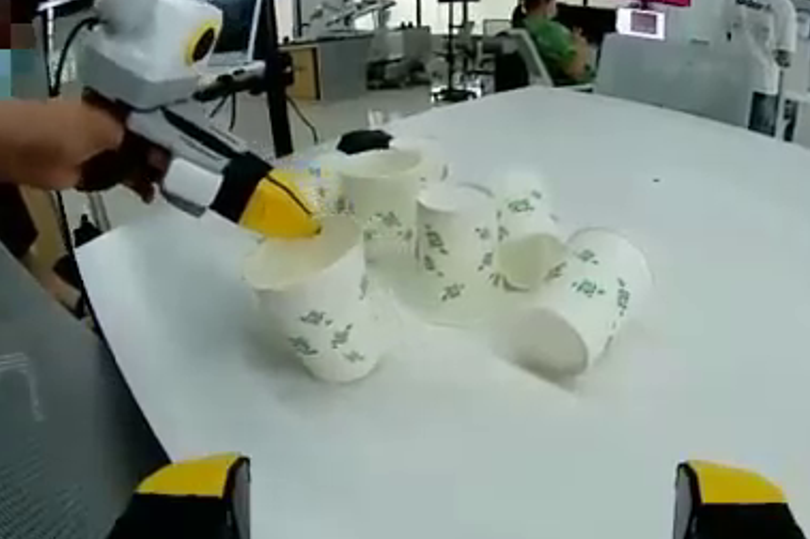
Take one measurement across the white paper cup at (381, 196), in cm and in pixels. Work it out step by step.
True size ≈ 9.8 cm
Endpoints: (381, 150), (381, 257)
Size in the image = 257 - 150 = 107 px
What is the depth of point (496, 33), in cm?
472.1
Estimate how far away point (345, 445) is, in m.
0.23
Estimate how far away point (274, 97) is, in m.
0.72
